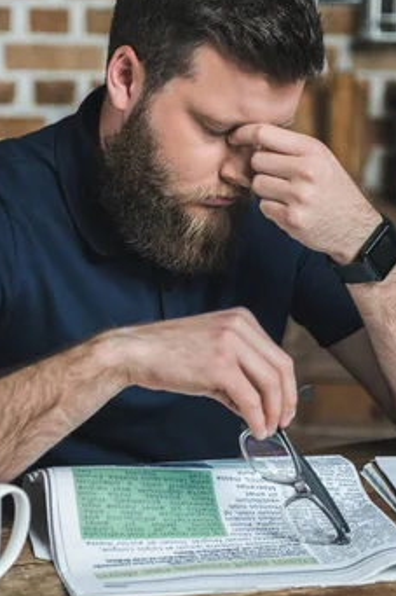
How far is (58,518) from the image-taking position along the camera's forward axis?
3.88 ft

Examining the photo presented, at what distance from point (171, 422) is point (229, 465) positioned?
24cm

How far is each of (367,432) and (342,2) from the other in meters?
1.04

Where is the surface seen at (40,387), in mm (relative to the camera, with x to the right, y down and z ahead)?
(-152, 86, 1257)

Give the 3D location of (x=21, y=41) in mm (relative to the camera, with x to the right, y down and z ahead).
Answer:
(-432, -628, 3124)

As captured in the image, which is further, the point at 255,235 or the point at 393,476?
the point at 255,235

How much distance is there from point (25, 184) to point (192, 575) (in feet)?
2.09

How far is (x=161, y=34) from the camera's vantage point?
152 centimetres

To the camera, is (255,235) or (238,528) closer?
(238,528)

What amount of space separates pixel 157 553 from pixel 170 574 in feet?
0.15

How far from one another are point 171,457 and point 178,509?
1.19 feet

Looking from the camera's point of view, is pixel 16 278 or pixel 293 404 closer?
pixel 293 404

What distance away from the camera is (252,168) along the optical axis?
59.2 inches

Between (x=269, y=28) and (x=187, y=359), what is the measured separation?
0.44 metres

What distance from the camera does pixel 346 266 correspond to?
5.10 ft

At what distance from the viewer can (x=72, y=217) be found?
1.57 meters

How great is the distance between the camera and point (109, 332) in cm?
127

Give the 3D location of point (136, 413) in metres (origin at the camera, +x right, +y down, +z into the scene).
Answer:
(-0.07, 0.14, 1.56)

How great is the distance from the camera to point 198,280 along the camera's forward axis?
163 cm

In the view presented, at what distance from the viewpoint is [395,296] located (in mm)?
1573

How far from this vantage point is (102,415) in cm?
154
